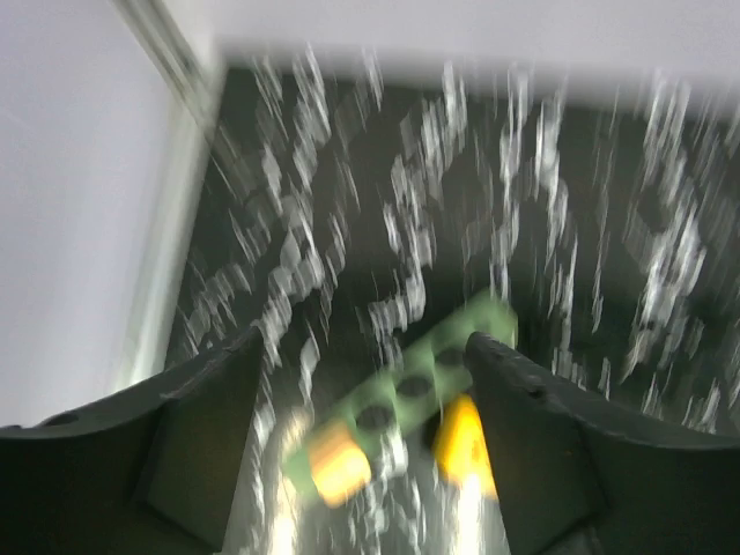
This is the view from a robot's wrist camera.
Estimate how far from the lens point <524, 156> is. 0.506 m
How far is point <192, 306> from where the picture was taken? 0.460 m
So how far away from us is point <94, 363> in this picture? 0.434 m
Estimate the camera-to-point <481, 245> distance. 0.481 m
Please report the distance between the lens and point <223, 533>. 0.114 m
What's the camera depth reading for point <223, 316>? 0.458 m
